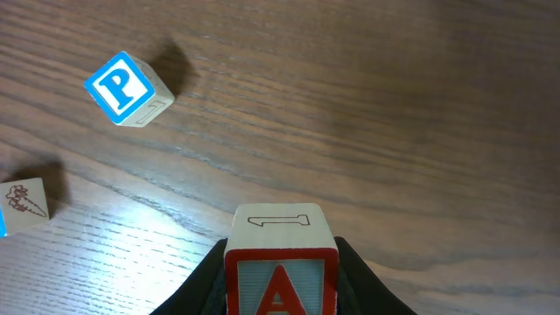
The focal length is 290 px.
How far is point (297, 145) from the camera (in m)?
0.181
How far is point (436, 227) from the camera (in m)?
0.183
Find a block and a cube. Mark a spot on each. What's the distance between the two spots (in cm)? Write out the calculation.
Block: at (127, 88), depth ≈ 15.1 cm
Cube: at (24, 211), depth ≈ 16.9 cm
Offset in the image plane ≈ 10.0 cm
Depth offset = 16.9 - 15.1 = 1.8 cm
Straight-line distance = sqrt(offset in the image plane^2 + depth offset^2) = sqrt(10.0^2 + 1.8^2) = 10.2 cm
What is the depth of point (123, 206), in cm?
18.5
